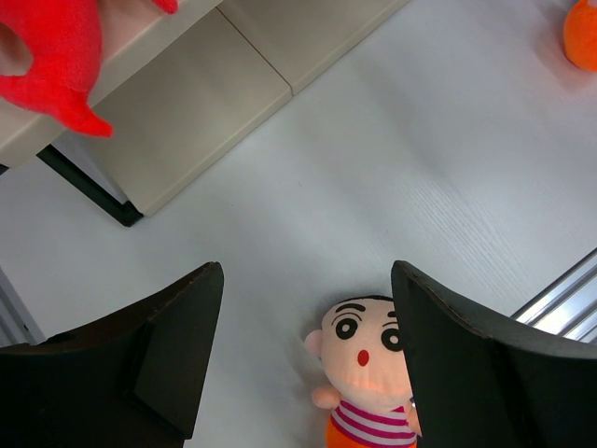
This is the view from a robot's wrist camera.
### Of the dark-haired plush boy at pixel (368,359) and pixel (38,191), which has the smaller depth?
The dark-haired plush boy at pixel (368,359) is closest.

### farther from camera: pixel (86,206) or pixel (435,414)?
It's pixel (86,206).

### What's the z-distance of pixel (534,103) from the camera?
About 17.8 in.

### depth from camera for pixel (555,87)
That's 17.9 in.

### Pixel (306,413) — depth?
Roughly 16.1 in.

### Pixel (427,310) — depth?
That's 4.1 in.

